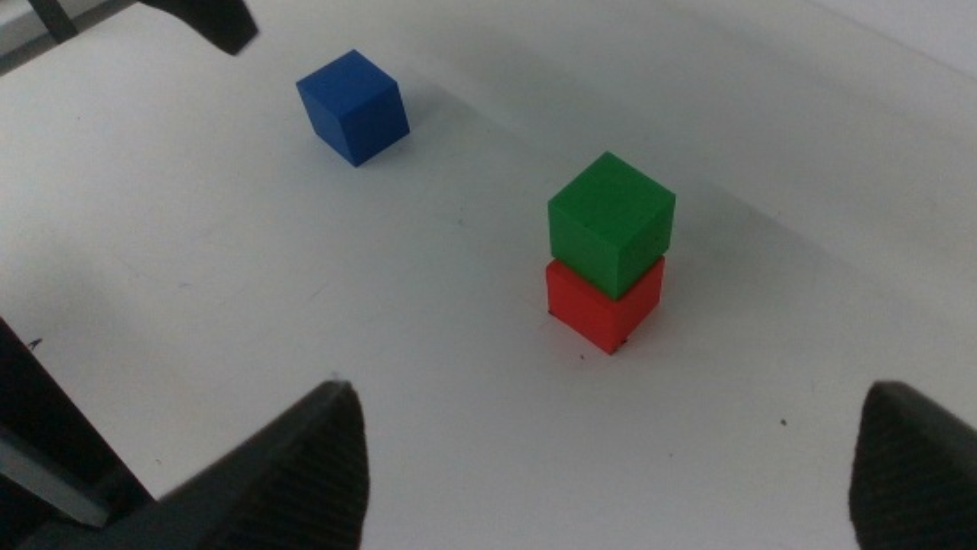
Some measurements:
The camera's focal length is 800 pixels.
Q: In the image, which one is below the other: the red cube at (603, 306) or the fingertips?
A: the fingertips
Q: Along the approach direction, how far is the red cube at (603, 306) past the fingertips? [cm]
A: 30.0 cm
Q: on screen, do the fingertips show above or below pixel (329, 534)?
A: above
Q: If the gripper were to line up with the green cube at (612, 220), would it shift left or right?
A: right
